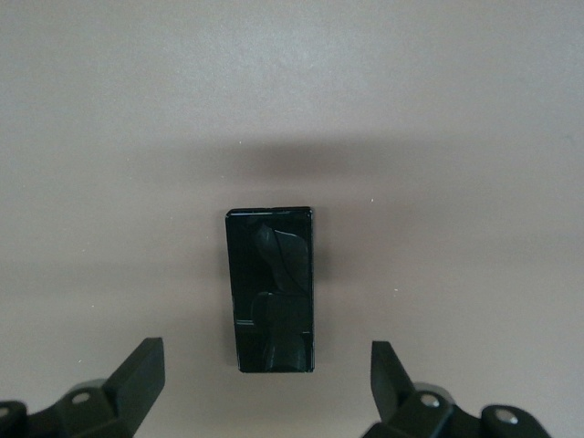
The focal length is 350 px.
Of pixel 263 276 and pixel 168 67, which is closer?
pixel 168 67

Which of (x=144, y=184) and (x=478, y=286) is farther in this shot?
(x=478, y=286)

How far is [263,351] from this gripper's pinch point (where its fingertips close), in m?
0.168

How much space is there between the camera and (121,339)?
1.084 ft

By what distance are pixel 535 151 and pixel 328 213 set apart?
174 millimetres

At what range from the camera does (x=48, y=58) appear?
0.848 feet

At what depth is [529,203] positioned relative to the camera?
0.296 meters

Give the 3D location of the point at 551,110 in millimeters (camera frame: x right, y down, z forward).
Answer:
(201, -86, 274)

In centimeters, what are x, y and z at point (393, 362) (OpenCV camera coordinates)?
(3.6, 5.1, 12.7)

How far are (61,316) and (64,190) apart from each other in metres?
0.121

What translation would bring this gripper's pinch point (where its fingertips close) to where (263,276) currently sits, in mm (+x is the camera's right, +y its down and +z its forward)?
(-15, -12, 135)

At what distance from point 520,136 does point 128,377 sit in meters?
0.310

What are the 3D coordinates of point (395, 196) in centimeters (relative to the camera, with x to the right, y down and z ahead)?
(8.4, -2.0, 29.3)

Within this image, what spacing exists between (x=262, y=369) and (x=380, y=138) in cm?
23.0

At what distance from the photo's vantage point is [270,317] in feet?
1.017

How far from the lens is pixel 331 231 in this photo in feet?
0.989

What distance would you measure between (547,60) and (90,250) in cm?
39.6

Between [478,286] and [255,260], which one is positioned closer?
[255,260]

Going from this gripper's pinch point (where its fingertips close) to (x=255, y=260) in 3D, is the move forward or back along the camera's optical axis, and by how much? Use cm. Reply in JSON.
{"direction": "forward", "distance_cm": 13.1}

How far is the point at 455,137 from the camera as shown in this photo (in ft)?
0.915

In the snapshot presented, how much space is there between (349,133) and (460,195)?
108 millimetres

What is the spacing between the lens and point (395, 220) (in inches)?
11.76

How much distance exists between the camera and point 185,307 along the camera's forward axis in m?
0.322

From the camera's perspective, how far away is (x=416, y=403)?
0.338ft

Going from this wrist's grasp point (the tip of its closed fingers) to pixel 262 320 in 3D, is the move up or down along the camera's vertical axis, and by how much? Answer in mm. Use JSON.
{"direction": "down", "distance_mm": 29}
